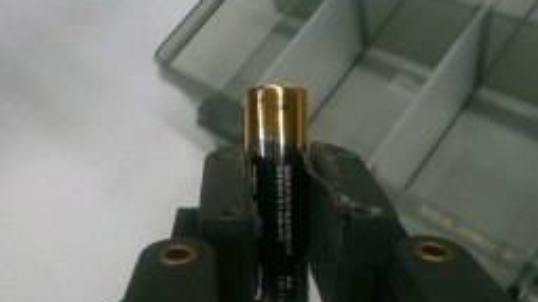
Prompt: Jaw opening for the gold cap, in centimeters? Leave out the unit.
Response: 1.2

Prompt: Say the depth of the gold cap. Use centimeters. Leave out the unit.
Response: 9.5

